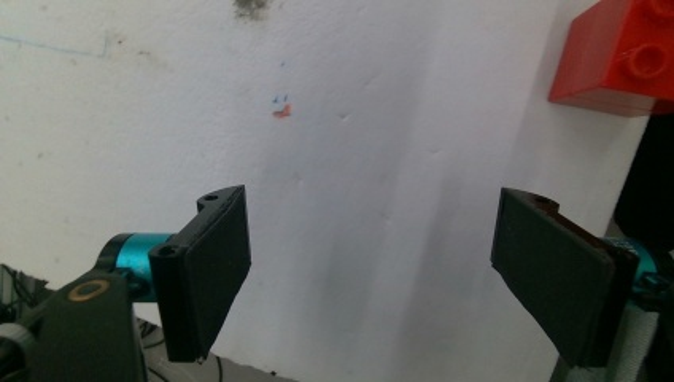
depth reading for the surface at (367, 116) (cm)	16.3
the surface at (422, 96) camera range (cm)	15.6
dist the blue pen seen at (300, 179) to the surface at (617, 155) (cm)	no blue pen in this image
